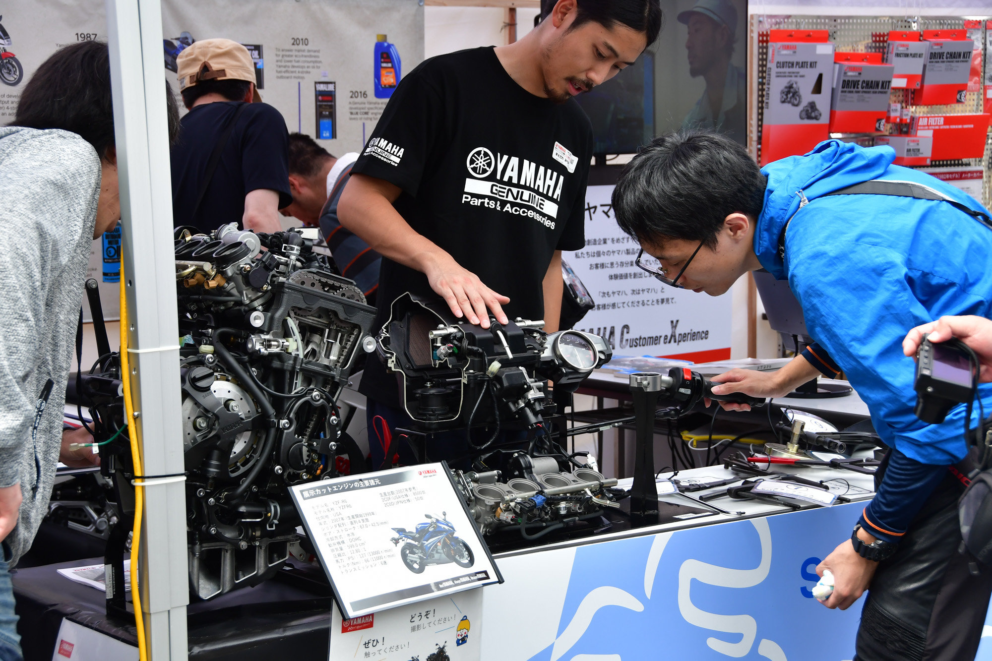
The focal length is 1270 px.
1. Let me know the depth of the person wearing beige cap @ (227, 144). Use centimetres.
335 centimeters.
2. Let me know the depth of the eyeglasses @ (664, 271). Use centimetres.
244 centimeters.
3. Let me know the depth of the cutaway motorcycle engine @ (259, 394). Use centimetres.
214 centimeters.
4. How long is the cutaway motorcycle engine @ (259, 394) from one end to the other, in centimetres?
60 centimeters.
